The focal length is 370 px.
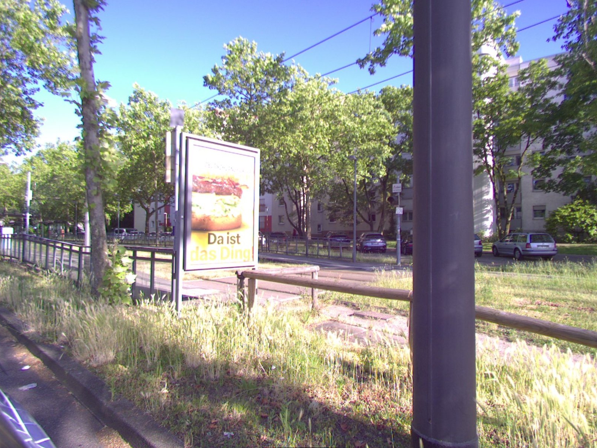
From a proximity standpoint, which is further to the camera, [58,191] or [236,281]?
[58,191]

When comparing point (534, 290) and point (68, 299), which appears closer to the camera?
point (68, 299)

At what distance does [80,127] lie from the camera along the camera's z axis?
18.7 ft

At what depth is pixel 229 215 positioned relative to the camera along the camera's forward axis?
5908 millimetres

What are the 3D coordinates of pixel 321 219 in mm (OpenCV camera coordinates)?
(3277, -666, 53722)

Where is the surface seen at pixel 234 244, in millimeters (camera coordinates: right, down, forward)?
(-1010, 315, 5964)

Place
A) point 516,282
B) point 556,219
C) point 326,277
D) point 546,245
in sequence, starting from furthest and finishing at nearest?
point 556,219
point 546,245
point 326,277
point 516,282

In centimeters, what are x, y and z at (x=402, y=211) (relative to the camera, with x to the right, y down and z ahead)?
(1299, -152, 4619)

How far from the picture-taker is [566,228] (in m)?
32.1

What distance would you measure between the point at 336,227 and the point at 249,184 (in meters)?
46.4

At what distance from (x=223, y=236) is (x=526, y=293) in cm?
678

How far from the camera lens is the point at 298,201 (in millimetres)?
51179

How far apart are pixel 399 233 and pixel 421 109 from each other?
42586mm

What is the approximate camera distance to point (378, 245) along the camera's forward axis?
84.7ft

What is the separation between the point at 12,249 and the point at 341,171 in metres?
21.9

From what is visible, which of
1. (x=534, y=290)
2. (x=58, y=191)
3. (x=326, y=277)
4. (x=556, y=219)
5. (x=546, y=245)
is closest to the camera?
(x=534, y=290)

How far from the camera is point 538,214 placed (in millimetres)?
37555

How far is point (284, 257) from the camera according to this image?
18.1 metres

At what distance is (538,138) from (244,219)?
34.1 metres

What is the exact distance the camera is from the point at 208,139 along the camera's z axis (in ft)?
18.7

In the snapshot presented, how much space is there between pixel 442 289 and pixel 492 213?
108 ft

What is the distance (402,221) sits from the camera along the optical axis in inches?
1824
